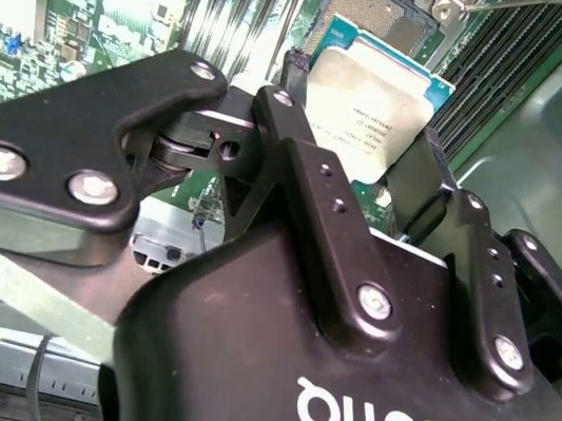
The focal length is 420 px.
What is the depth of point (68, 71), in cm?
21.1
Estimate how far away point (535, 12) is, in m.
0.185
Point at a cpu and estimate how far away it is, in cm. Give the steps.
Position in the image: (381, 85)
Endpoints: (310, 72), (413, 139)
Span in pixels = sqrt((413 - 310)^2 + (139 - 72)^2) = 123 px
True span ≈ 4.0 cm
Depth = focal length * true span / span in pixels = 420 * 4.0 / 123 = 13.7 cm
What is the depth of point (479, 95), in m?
0.215
